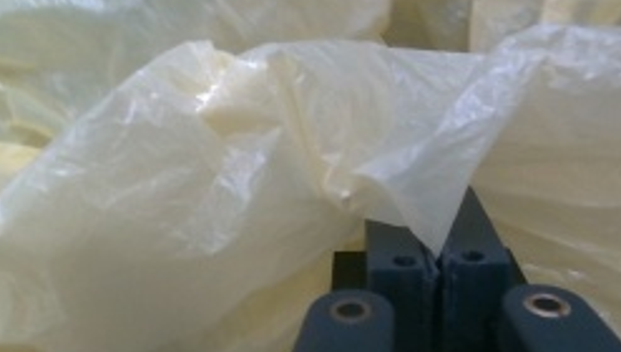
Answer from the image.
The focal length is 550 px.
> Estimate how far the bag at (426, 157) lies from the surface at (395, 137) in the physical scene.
8 mm
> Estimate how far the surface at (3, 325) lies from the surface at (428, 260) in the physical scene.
71 mm
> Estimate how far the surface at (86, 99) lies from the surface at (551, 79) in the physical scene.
103 mm
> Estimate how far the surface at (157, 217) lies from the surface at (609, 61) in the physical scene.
95 mm
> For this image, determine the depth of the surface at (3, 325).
96 mm
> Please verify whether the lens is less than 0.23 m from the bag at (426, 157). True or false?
True
